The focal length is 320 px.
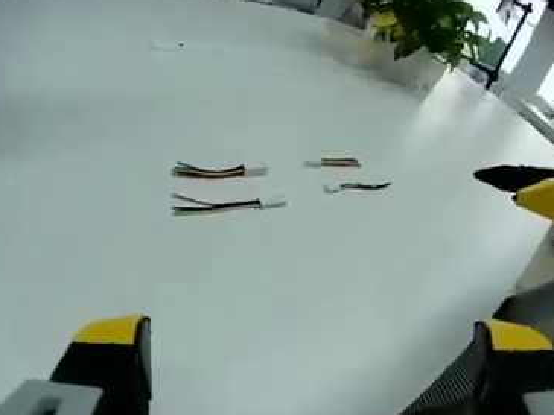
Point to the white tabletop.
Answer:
[63, 222]

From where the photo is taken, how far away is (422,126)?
56.7cm

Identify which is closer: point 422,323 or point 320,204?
point 422,323

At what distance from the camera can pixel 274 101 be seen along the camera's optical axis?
44.6cm

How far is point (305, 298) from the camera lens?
0.230 m

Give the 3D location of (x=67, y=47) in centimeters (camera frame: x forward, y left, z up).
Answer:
(38.9, 35.2, 24.0)

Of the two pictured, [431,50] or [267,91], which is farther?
[431,50]

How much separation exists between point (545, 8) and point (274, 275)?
6.047 meters

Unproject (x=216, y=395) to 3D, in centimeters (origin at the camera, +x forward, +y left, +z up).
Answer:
(16.2, 3.8, -11.1)

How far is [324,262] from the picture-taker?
0.855ft

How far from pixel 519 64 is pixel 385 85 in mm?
5056

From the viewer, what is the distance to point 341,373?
0.193 m

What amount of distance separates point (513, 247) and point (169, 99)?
50.6 cm

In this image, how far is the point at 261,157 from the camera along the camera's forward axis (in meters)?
0.337

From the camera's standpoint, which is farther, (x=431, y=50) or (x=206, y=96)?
(x=431, y=50)

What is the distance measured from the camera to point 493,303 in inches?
10.76

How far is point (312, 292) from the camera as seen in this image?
0.774 ft

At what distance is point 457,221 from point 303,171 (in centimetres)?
21.1
